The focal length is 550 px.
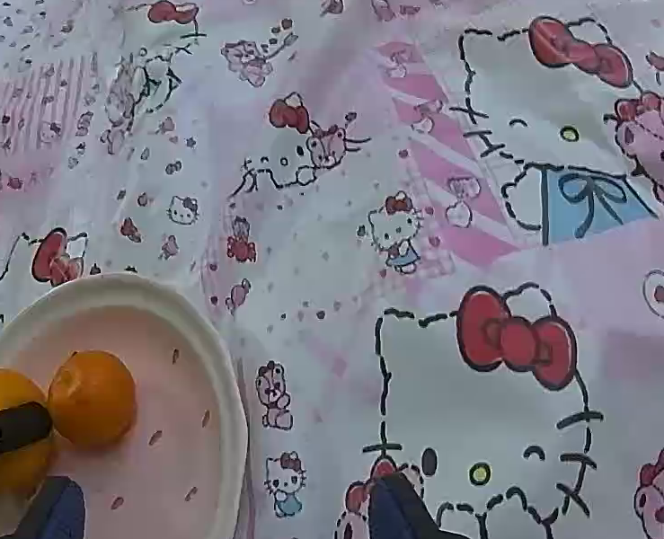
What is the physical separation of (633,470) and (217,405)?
6.31 inches

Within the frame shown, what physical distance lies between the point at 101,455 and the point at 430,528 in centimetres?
20.0

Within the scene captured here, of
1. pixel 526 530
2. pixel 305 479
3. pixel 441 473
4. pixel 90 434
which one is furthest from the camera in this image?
pixel 90 434

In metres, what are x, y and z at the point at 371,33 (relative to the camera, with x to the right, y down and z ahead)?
(0.028, -0.140, 0.309)

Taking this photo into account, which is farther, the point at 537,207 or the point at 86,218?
the point at 86,218

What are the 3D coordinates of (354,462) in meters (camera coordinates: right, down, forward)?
(0.009, 0.069, 0.192)

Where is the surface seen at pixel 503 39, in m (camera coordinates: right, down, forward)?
(0.093, -0.121, 0.264)

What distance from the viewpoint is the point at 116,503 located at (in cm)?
22.4

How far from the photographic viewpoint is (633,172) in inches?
8.10

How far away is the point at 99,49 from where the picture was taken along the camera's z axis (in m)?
0.42

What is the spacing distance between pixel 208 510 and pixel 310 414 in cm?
5.6

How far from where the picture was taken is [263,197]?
273mm

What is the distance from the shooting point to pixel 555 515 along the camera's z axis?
0.15m

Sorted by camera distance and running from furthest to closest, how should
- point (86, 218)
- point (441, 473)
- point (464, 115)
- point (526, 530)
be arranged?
point (86, 218)
point (464, 115)
point (441, 473)
point (526, 530)

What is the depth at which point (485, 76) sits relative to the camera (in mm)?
259

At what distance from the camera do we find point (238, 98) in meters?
0.32

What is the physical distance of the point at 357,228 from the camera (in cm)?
24.0

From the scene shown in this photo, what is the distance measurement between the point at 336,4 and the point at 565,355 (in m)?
0.24

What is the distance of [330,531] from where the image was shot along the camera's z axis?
0.597 feet

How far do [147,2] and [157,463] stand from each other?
0.34 m

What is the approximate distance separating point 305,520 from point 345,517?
0.054 ft

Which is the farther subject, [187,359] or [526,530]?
[187,359]

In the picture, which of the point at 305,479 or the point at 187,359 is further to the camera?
the point at 187,359
